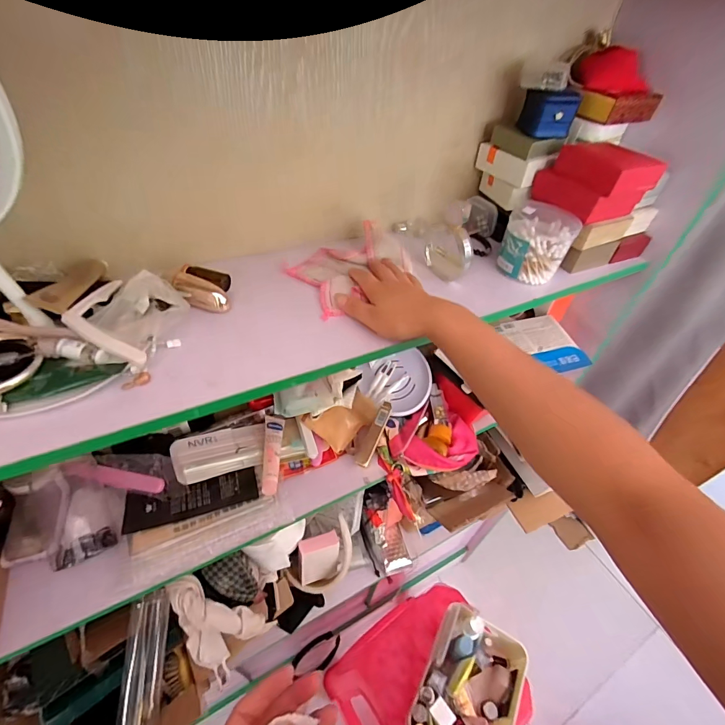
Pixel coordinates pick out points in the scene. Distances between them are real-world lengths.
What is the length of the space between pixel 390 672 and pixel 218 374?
77.2 cm

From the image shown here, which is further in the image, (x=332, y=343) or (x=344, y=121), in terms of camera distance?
(x=344, y=121)

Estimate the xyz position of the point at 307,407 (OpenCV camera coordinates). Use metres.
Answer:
(-0.087, 0.072, 0.589)

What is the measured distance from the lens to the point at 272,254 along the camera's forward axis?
488 millimetres

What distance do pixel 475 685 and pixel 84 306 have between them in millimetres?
963

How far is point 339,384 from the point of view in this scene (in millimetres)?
635

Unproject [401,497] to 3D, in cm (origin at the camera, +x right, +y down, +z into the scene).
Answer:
(6.4, 22.3, 60.9)

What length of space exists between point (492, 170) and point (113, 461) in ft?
2.56

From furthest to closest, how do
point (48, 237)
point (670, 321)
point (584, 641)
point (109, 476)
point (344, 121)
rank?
point (584, 641) → point (670, 321) → point (109, 476) → point (344, 121) → point (48, 237)

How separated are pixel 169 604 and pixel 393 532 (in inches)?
18.21

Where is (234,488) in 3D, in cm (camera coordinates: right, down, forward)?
(-18.2, 17.9, 52.5)

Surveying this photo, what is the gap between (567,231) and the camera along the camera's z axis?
0.47 meters

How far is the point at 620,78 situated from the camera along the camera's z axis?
1.559ft

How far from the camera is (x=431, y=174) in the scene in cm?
55.4

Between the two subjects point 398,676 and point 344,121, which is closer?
point 344,121

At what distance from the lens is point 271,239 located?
482 mm

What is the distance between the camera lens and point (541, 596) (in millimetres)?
1209

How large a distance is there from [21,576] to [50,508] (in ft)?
0.28

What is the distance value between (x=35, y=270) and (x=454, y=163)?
55.0 centimetres

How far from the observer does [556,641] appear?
3.830 feet

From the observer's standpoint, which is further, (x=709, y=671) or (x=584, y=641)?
(x=584, y=641)

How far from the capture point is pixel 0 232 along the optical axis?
13.94 inches

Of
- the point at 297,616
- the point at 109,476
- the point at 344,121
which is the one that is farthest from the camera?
the point at 297,616
